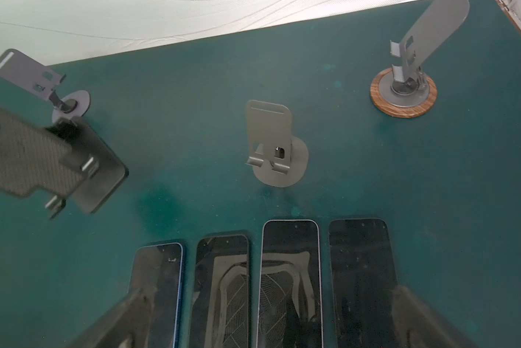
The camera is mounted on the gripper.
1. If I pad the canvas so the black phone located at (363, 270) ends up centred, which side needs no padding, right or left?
left
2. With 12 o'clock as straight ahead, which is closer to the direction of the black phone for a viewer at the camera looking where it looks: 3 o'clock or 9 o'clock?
3 o'clock
